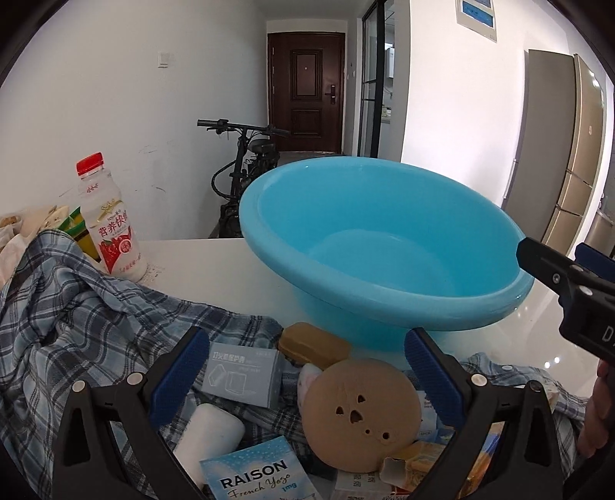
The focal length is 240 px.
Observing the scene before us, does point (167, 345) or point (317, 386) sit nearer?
point (317, 386)

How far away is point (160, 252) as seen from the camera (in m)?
0.32

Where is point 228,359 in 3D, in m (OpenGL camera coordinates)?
(-0.061, -0.079, -0.165)

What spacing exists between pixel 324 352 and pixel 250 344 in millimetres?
71

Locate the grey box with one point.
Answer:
(243,375)

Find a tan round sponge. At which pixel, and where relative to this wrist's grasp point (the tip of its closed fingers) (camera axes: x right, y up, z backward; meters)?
[361,414], offset (0.034, -0.061, 0.010)

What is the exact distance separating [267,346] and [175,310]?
0.372 feet

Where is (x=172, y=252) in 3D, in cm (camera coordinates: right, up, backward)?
(-20.9, 0.9, -32.5)

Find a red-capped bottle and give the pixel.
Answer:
(112, 227)

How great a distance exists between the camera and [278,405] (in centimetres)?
15.4

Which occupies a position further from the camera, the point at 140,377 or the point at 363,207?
the point at 363,207

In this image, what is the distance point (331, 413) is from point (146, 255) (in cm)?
35.0

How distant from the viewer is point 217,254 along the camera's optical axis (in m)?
0.32

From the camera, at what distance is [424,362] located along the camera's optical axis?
8.5 centimetres

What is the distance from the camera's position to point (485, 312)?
0.10m

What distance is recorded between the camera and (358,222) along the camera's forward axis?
34.8cm

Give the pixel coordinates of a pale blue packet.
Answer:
(256, 475)

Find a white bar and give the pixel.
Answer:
(210, 433)

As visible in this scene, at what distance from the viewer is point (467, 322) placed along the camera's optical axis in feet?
0.34

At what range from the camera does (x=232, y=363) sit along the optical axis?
0.16 metres

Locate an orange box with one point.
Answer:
(427, 462)

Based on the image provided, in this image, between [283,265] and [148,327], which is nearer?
[283,265]

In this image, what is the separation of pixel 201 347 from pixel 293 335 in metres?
0.10
